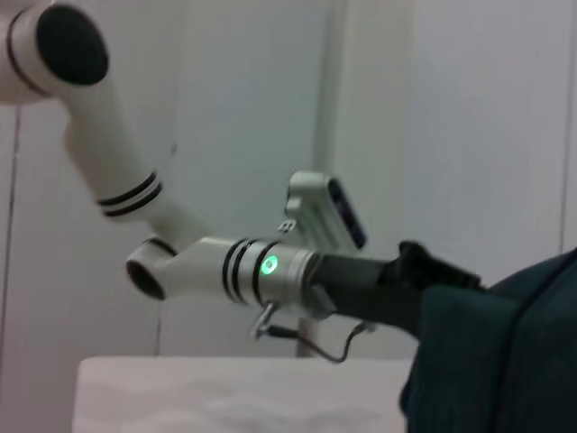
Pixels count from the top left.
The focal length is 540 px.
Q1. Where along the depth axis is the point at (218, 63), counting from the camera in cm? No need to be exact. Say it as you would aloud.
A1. one hundred thirty-three centimetres

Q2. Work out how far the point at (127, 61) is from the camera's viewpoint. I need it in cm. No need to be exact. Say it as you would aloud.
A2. one hundred twenty-nine centimetres

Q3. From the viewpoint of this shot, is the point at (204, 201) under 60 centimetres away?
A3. no

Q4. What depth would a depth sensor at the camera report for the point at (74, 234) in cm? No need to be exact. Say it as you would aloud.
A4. one hundred twenty-nine centimetres

